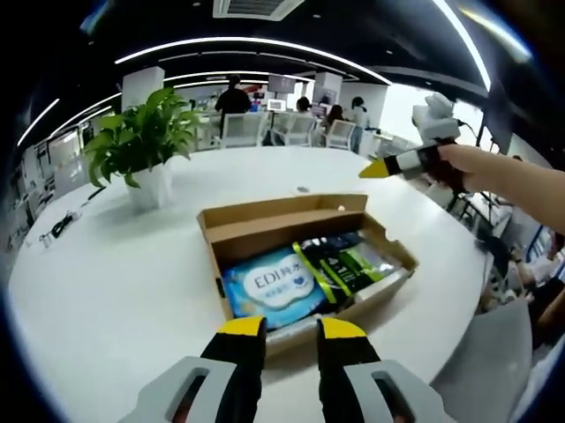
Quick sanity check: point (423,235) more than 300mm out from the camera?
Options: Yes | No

Yes

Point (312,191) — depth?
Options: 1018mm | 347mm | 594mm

594mm

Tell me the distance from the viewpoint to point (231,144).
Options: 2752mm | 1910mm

1910mm

